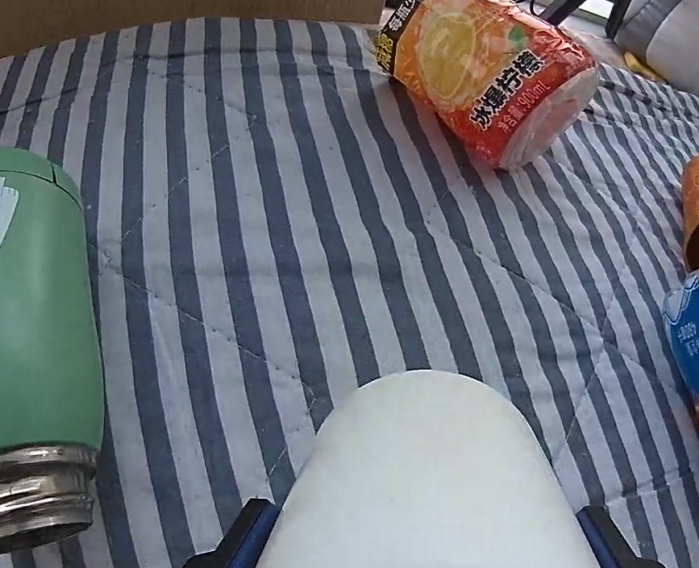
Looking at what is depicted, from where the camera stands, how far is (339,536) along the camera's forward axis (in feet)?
0.23

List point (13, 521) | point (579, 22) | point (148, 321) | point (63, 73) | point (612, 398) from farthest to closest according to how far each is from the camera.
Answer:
point (579, 22), point (63, 73), point (612, 398), point (148, 321), point (13, 521)

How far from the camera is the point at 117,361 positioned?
0.17 m

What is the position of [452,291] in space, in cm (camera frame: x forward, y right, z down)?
(20.9, 4.4, 0.3)

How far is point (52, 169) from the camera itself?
0.16m

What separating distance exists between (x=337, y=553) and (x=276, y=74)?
0.811ft

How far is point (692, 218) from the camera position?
0.811 ft

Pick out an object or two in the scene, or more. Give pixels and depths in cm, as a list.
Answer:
- orange-labelled bottle (493, 74): 20.0 cm
- white paper cup (425, 566): 6.0 cm
- striped cover (280, 244): 20.3 cm

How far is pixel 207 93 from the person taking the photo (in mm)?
238

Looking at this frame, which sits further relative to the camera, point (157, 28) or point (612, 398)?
point (157, 28)

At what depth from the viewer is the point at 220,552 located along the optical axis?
0.09 metres

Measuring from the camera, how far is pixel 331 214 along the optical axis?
0.707ft

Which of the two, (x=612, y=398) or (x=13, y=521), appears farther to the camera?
(x=612, y=398)

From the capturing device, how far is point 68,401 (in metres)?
0.13

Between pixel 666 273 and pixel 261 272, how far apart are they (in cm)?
22.6

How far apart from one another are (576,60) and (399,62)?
0.09 m

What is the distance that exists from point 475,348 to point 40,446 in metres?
0.16

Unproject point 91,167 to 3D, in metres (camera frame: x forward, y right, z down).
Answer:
(0.204, -0.120, -0.058)
